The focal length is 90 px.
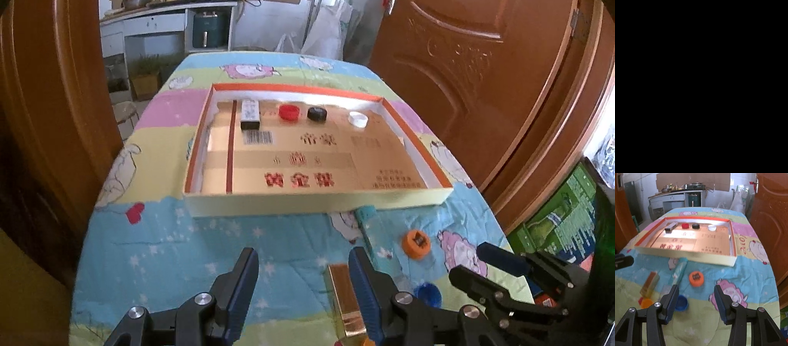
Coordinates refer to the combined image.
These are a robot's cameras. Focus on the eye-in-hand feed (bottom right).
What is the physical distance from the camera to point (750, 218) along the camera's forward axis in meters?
0.912

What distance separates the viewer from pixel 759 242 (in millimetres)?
294

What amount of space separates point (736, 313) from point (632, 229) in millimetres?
472

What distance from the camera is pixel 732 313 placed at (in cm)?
6.8

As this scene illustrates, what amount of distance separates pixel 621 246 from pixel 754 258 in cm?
49.9

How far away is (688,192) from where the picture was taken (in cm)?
137.6

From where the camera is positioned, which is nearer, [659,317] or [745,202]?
[659,317]

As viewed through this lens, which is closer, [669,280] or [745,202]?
[669,280]

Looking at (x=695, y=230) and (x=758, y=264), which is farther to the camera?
(x=695, y=230)

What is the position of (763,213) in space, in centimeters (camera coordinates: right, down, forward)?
(56.4, -41.5, 59.9)

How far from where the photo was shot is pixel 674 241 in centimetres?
28.2

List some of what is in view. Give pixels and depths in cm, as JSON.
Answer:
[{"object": "blue cap", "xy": [681, 302], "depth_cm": 15.1}, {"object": "plain orange cap", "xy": [646, 302], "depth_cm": 13.9}]

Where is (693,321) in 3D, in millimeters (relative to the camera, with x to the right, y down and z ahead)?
(-13, 105, 129)

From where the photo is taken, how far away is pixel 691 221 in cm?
37.9

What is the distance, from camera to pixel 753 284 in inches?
6.98

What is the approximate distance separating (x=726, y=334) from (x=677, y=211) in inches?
26.65

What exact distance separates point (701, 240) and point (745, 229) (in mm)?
230

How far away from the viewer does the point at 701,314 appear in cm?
13.8
